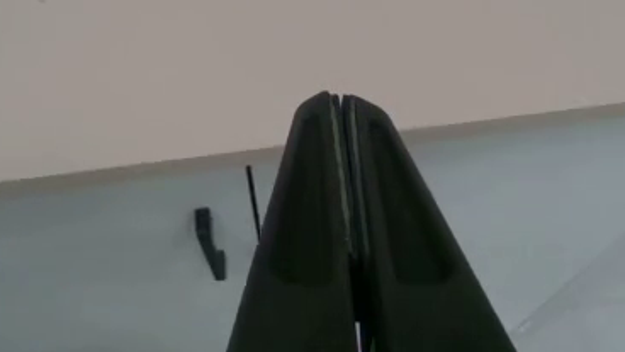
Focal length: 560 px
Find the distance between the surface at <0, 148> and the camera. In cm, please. It's about 32.5 cm away.
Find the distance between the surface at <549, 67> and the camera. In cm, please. It's about 37.4 cm away.
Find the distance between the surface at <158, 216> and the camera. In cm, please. It's about 41.6 cm away.
